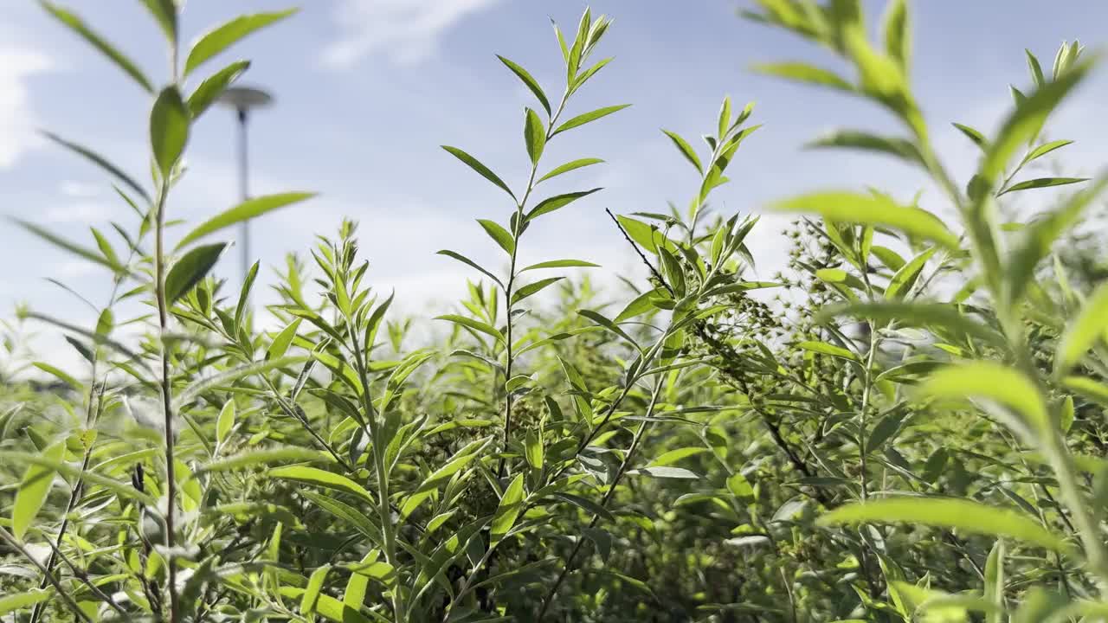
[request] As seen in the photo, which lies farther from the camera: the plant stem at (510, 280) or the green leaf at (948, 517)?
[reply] plant stem
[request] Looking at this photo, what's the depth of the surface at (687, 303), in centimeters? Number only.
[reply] 60.0
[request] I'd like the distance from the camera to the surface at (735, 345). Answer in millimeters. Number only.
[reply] 676
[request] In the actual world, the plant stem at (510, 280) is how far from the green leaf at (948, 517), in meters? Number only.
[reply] 0.353
